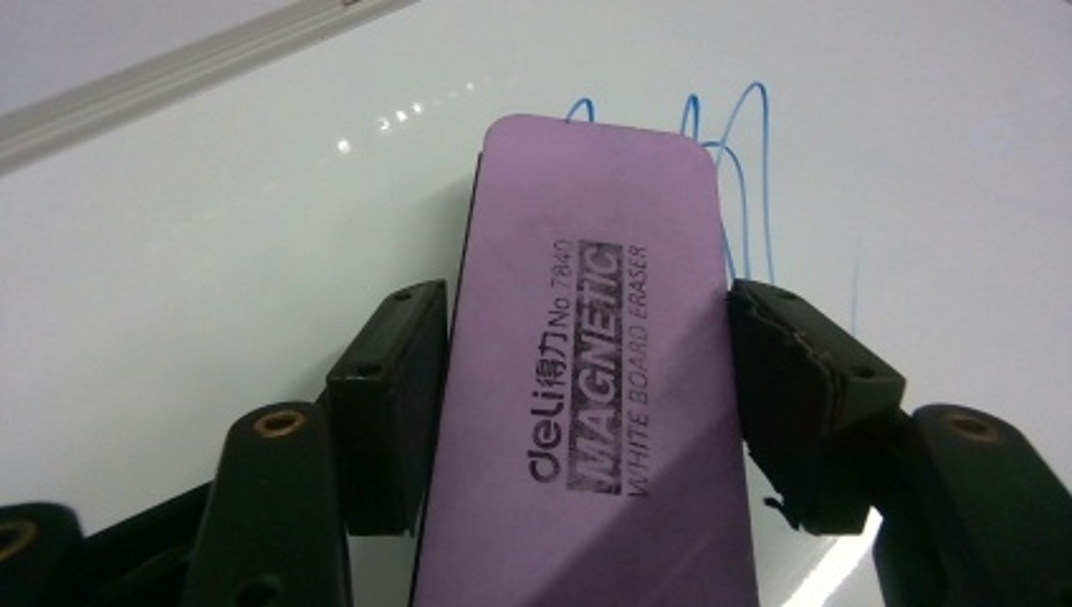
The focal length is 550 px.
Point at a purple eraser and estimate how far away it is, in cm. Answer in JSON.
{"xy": [585, 512], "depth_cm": 7.6}
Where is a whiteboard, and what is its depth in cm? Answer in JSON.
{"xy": [213, 233], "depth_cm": 13.1}
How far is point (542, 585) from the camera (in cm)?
7.2
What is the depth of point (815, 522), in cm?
7.1
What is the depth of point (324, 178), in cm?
14.1
